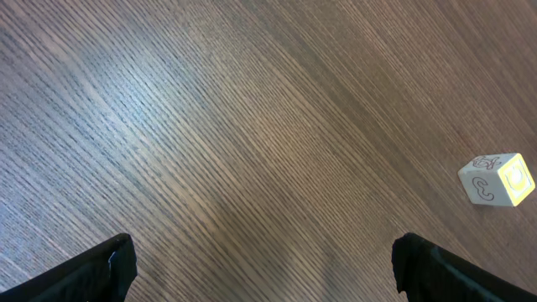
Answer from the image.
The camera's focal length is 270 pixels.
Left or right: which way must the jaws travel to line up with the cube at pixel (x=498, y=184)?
right

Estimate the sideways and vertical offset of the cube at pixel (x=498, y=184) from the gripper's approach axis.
right 16.7 cm; down 3.5 cm

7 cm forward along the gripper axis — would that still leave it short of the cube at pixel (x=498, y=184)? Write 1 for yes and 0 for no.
1

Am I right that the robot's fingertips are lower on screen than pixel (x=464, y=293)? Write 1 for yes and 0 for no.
0

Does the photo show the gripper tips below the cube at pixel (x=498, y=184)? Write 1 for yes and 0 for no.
1

